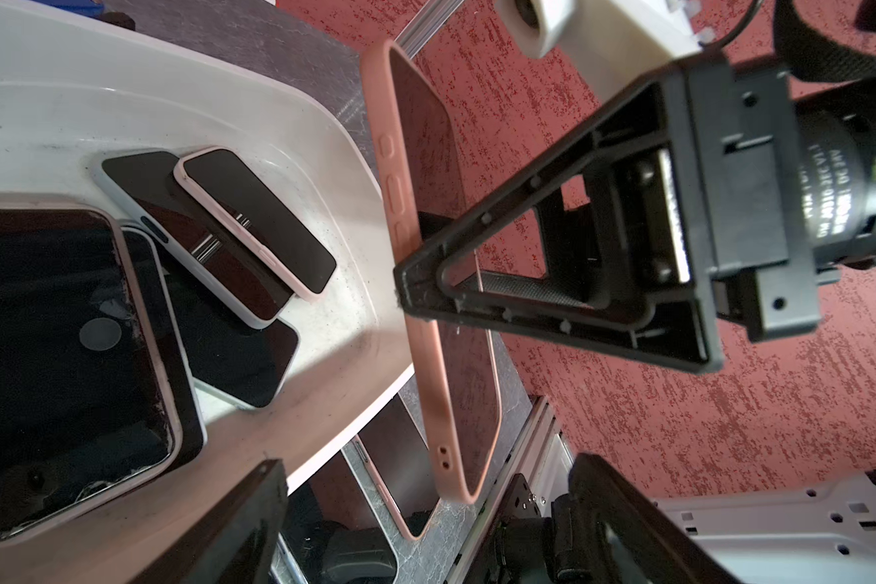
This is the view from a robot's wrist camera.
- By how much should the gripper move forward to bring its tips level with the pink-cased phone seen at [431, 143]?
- about 3.2 inches
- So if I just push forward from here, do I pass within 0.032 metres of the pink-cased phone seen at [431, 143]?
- nope
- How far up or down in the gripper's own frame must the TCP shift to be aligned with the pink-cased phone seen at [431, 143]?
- up by 2.9 inches
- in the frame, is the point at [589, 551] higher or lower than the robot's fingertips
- lower
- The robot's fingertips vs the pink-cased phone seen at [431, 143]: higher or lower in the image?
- lower
